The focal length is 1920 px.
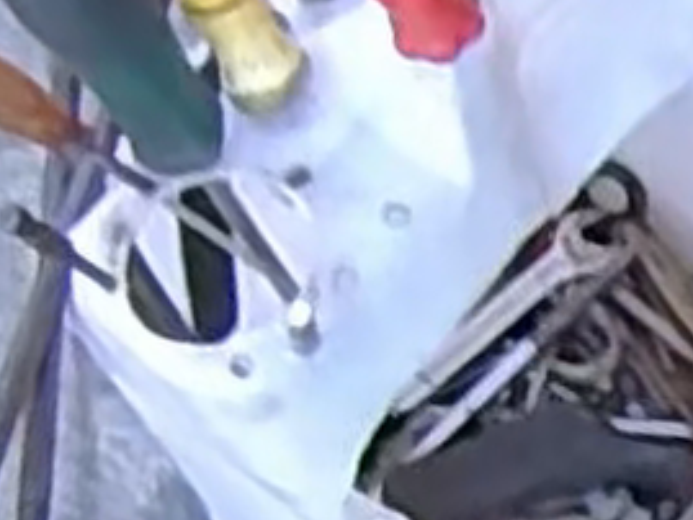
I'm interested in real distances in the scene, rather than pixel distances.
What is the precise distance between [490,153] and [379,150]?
0.094 feet

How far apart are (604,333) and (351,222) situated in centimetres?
31.2

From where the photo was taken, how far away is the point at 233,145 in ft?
1.680

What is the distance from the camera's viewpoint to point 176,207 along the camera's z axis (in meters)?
0.507

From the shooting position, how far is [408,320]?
1.605 ft

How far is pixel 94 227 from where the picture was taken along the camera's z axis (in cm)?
50.9

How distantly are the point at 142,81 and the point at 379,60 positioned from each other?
6.4 cm

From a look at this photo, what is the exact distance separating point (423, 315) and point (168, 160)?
7.7cm

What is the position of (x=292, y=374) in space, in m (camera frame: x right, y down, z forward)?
(-0.013, 0.029, 0.485)

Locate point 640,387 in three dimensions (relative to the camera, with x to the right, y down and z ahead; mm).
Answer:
(119, 52, 778)

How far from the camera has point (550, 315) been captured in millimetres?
791

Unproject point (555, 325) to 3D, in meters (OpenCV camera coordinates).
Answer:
(0.086, 0.027, 0.790)

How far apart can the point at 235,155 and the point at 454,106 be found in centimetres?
6.3

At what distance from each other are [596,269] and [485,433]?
8.7 cm

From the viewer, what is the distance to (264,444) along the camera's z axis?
1.620ft

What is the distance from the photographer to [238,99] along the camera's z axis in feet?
1.676

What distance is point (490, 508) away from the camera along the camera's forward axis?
0.756 m

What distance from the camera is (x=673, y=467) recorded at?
74.7 centimetres
